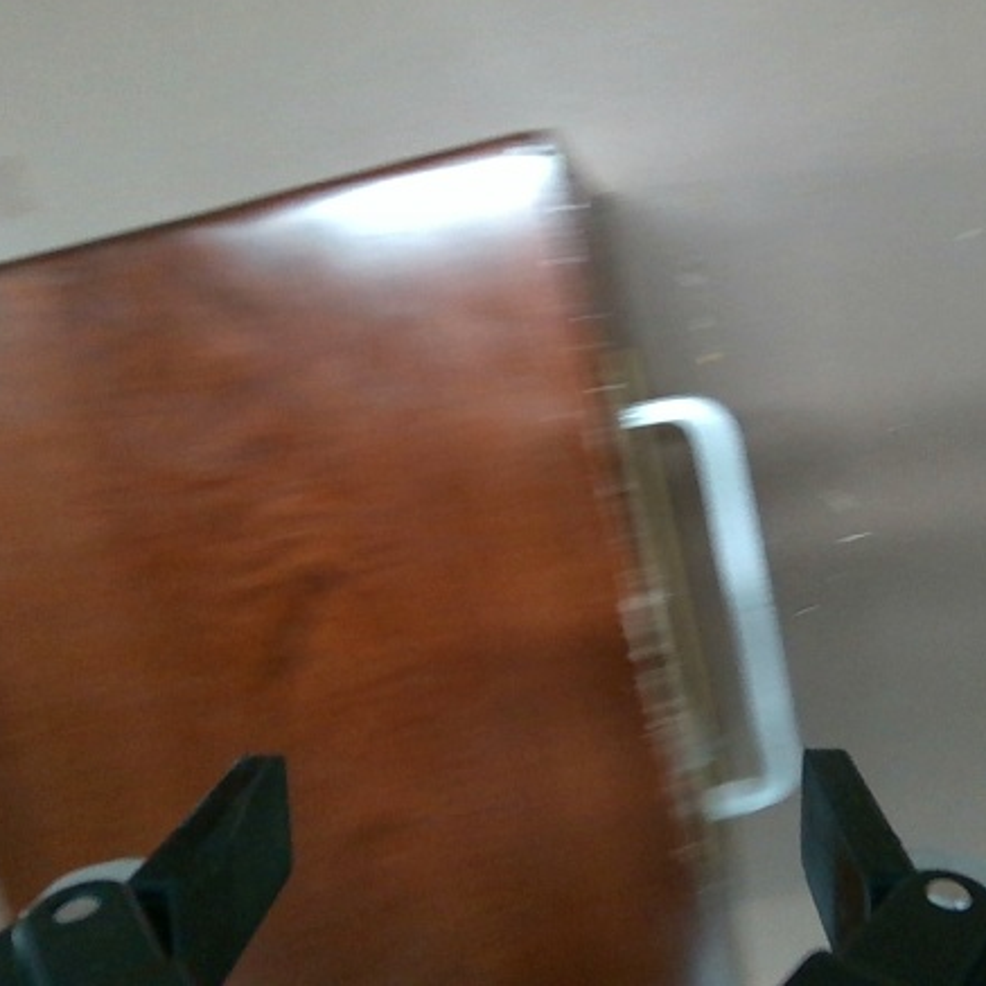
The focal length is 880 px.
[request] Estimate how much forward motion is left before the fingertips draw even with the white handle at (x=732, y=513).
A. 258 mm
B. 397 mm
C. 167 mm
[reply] C.
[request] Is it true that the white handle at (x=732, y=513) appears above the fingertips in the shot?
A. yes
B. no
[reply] A.
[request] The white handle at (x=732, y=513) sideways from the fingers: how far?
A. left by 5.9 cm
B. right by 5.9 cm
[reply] B.
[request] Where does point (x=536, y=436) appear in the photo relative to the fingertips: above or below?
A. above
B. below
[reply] A.
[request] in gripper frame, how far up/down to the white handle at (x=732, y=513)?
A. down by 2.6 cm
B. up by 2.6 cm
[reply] B.
